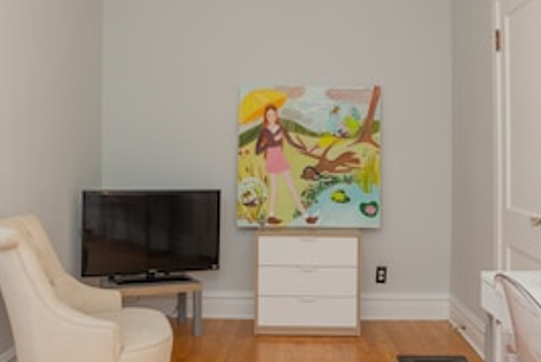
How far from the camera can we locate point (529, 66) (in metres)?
2.96

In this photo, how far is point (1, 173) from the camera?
3.17m

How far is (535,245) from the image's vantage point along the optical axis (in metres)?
2.89

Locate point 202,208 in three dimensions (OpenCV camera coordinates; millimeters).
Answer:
(-449, 177, 4366)

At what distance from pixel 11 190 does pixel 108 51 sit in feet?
5.81

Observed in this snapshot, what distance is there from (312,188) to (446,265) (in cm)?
113

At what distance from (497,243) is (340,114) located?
1566mm

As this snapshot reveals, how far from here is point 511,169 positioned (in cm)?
327

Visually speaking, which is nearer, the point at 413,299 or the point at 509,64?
the point at 509,64

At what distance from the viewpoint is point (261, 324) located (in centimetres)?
437

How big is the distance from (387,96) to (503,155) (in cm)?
142

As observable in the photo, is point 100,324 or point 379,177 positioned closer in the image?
point 100,324

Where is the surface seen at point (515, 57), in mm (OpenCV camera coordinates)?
(1215, -611, 3167)

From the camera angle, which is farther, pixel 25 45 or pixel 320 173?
pixel 320 173

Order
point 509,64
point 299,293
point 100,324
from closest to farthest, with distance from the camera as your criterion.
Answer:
point 100,324, point 509,64, point 299,293

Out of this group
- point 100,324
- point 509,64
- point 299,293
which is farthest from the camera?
point 299,293

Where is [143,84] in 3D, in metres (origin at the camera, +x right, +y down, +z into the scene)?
(-0.92, -0.71, 4.76)

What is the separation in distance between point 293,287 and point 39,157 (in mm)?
1810

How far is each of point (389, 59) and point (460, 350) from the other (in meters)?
2.03

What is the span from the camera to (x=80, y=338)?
264 cm

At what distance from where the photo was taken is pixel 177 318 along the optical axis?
15.0 feet

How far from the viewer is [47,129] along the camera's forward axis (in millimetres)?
3741

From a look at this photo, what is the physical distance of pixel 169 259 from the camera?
14.1 ft
